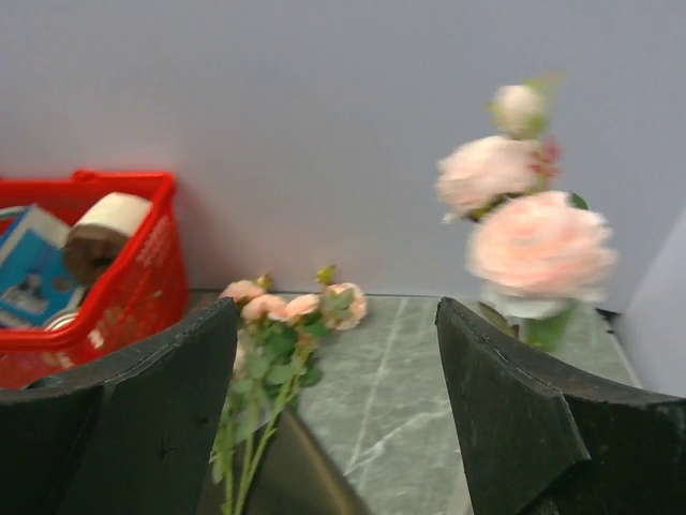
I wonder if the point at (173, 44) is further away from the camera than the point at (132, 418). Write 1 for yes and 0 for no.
1

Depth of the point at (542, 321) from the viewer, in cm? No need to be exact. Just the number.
25

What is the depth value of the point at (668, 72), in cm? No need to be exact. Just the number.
47

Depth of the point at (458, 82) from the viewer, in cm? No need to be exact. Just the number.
51

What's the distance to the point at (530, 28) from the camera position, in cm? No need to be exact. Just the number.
47

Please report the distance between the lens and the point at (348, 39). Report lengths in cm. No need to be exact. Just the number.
49

